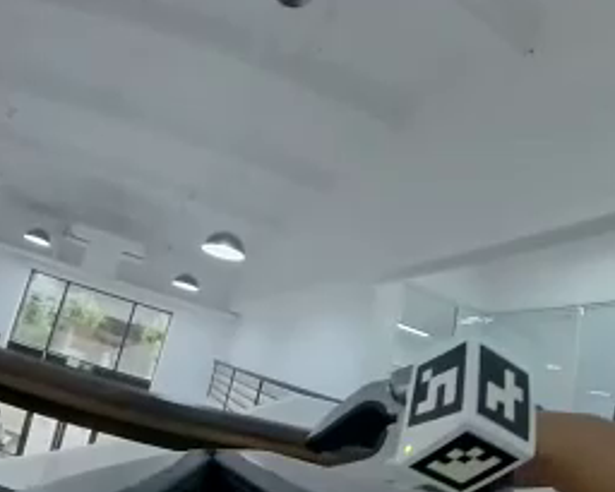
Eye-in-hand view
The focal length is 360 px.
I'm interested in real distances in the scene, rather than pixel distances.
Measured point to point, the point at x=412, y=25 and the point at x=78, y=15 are 286.4 cm apart.
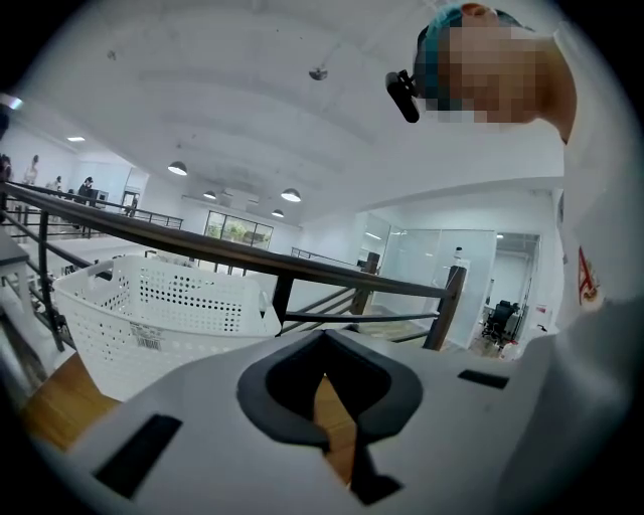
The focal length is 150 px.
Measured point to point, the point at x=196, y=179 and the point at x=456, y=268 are 828.0 cm apart.
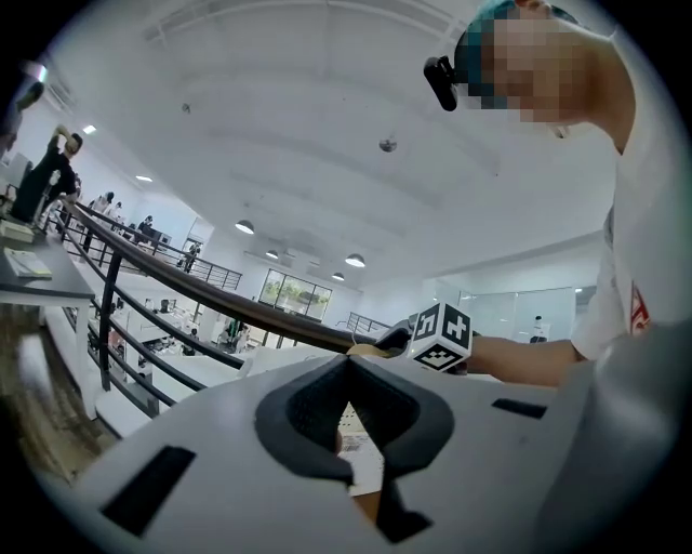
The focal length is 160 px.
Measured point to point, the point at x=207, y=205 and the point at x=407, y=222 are 563.5 cm apart.
